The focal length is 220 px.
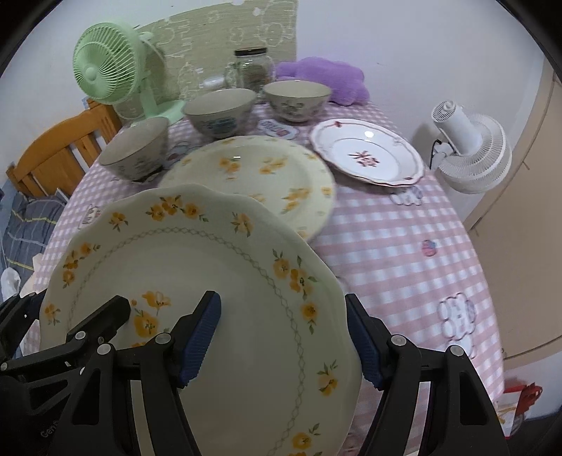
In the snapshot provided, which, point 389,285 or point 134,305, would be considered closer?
point 134,305

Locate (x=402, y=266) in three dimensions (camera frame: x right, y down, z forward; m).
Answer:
(0.131, 0.028, 0.203)

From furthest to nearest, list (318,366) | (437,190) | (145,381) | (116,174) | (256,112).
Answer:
(256,112)
(437,190)
(116,174)
(318,366)
(145,381)

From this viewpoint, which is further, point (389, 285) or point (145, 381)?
point (389, 285)

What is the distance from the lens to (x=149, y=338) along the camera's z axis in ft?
0.352

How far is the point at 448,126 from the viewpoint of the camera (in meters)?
0.373

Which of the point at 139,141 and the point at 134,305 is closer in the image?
the point at 134,305

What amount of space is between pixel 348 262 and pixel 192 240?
14.8 centimetres

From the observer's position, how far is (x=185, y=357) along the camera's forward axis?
0.066m

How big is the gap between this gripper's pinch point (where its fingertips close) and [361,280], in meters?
0.105

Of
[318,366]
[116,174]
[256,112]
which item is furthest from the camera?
[256,112]

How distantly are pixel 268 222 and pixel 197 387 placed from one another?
0.103 meters

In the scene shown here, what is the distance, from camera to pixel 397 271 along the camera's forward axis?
200 mm

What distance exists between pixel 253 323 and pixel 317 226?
0.109m

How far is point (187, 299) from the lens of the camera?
12.1 centimetres

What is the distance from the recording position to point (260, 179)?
10.41 inches

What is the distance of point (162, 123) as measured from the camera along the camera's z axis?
26.8 centimetres

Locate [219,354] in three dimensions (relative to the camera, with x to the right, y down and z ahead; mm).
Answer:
(-34, 64, 106)

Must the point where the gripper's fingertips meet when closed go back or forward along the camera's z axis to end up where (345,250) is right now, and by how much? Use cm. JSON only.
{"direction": "forward", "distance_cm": 8.6}

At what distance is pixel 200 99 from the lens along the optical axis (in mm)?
316

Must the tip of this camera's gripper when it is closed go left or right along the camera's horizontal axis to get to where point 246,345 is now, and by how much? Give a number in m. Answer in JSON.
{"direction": "left", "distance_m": 0.019}

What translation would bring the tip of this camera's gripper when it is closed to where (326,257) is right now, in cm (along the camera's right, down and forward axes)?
(4.5, -1.9, 8.2)

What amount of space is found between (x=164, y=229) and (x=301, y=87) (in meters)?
0.392

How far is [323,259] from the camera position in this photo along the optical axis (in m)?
0.210

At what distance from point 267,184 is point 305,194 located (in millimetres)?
57

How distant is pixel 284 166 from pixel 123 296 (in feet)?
0.747

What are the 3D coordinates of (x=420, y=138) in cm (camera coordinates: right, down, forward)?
(50.5, -36.7, 59.1)
